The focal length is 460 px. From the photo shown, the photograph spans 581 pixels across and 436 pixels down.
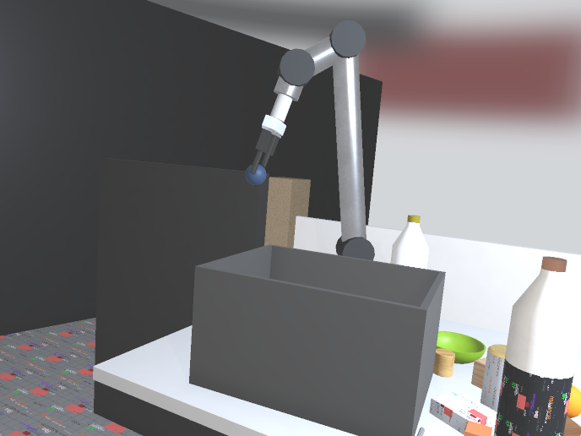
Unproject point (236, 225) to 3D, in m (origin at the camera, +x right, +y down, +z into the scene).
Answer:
(-0.215, 0.029, 1.826)

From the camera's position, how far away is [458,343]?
1.092 m

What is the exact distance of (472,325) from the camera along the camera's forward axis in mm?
1293

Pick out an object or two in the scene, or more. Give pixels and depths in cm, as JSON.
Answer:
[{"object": "box", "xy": [461, 411], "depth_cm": 75.7}, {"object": "cylinder", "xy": [444, 362], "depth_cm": 94.3}, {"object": "ball", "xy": [257, 177], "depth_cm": 121.1}, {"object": "bottle", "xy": [537, 376], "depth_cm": 61.9}]

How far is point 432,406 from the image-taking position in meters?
0.792

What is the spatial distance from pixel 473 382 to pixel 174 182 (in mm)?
1439

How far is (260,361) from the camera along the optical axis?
0.774 metres

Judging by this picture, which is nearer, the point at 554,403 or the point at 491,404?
the point at 554,403

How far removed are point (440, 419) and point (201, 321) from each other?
17.58 inches

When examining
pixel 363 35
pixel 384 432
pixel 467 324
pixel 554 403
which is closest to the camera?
pixel 554 403

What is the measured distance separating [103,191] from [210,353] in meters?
1.590

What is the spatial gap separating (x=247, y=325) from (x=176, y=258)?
1.280 meters

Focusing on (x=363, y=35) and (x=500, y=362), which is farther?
(x=363, y=35)

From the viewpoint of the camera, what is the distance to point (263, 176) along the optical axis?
1.219 meters

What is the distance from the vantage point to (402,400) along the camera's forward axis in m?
0.681

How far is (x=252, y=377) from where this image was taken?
30.79 inches

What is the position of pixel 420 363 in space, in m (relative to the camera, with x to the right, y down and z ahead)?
(0.192, 0.215, 0.673)

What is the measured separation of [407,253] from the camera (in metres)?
1.093
